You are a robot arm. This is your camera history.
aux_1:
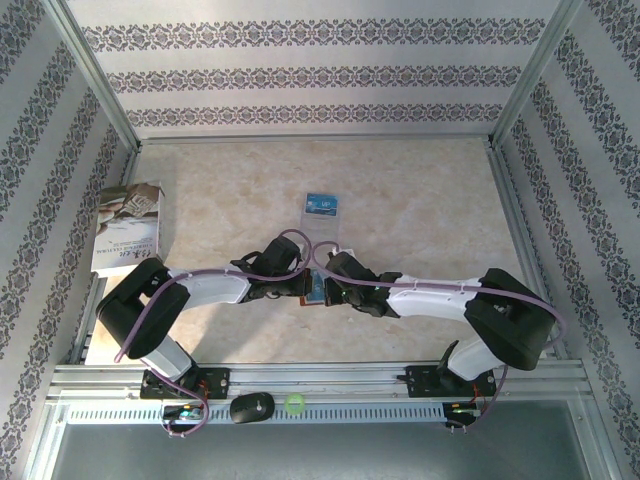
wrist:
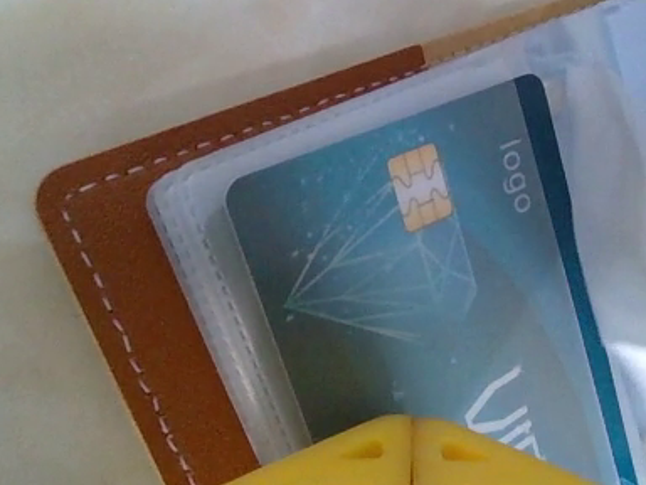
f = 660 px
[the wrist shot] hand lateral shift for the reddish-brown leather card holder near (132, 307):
left 0.036 m
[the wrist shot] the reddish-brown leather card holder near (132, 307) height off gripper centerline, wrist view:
up 0.023 m
